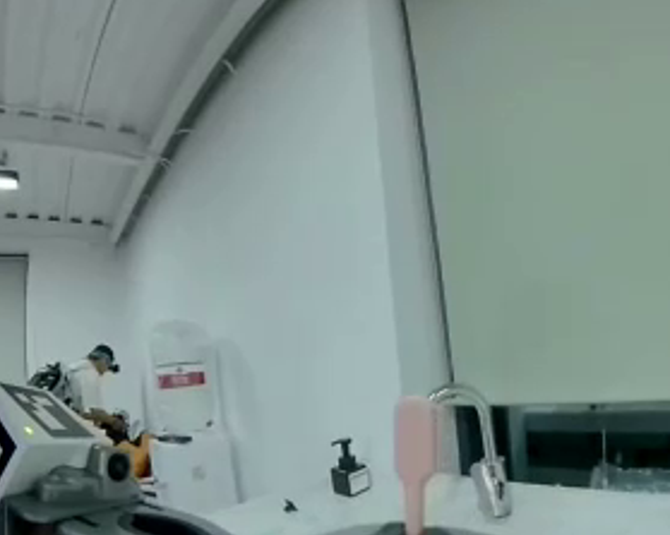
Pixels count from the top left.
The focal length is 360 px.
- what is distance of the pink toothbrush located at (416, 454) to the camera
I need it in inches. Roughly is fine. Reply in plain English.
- The estimated depth of the pink toothbrush located at (416, 454) from the camera is 4 inches.
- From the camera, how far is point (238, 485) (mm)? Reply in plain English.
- In this image, the depth of point (238, 485) is roughly 1443 millimeters.
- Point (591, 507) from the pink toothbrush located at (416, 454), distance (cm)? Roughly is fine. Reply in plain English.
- Between point (591, 507) and the pink toothbrush located at (416, 454), the distance is 61 centimeters.
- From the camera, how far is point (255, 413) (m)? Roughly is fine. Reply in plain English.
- The depth of point (255, 413) is 1.37 meters.
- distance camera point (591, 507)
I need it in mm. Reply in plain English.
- Measured from the camera, point (591, 507) is 424 millimeters away.
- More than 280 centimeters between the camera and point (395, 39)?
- Nope.
